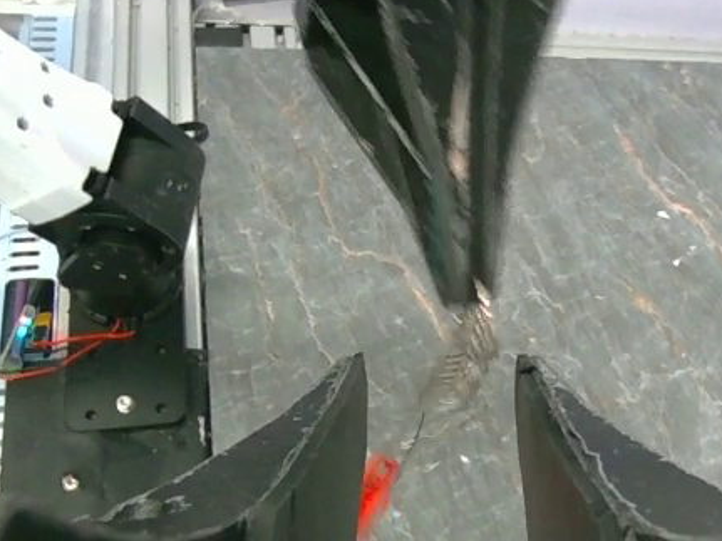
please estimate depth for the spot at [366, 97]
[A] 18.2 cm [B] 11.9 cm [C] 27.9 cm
A

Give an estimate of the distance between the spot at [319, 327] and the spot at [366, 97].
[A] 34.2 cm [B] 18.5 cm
A

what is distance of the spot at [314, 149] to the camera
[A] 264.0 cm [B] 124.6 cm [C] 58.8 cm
C

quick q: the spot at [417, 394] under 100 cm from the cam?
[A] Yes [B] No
A

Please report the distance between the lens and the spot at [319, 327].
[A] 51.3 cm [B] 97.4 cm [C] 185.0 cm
A

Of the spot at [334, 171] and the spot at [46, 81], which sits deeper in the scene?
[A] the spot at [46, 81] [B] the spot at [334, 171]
B

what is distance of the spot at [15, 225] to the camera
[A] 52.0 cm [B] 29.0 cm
A

